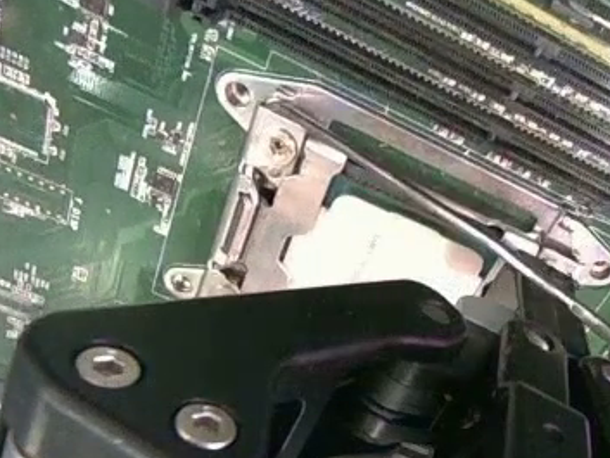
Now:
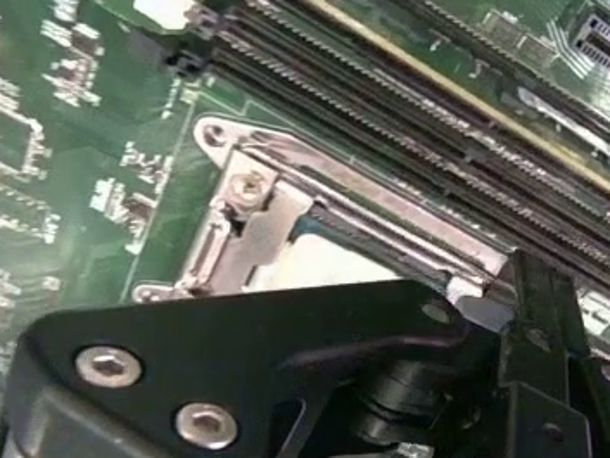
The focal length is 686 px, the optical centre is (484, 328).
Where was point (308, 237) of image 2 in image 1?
[344, 200]
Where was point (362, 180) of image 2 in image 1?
[398, 132]
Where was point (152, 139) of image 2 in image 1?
[173, 104]
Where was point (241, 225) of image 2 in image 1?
[271, 193]
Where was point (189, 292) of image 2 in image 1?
[218, 274]
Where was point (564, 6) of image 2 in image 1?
out of view
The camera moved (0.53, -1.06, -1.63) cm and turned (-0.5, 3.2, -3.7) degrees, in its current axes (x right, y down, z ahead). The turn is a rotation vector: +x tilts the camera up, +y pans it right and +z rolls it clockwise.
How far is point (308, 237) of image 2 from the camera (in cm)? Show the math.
Match in image 1: (344, 200)
Lens distortion: small
Corrected for the turn = (344, 200) rotated by (0.5, -3.2, 3.7) degrees = (312, 182)
Shift in y = 182 - 237 = -55 px
Pixels from centre = 182 - 328 = -146 px
Depth = (focal length * move down - pixels from centre * move ahead) / shift = (686 * (-1.06) - (-146) * (-1.63)) / (-55) = (-727.16 - 237.98) / (-55) = -965.14 / (-55) = 17.5 cm
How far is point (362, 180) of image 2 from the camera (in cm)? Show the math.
Match in image 1: (398, 132)
Lens distortion: small
Corrected for the turn = (398, 132) rotated by (0.5, -3.2, 3.7) degrees = (372, 117)
Shift in y = 117 - 180 = -63 px
Pixels from centre = 117 - 328 = -211 px
Depth = (focal length * move down - pixels from centre * move ahead) / shift = (686 * (-1.06) - (-211) * (-1.63)) / (-63) = (-727.16 - 343.93) / (-63) = -1071.09 / (-63) = 17.0 cm
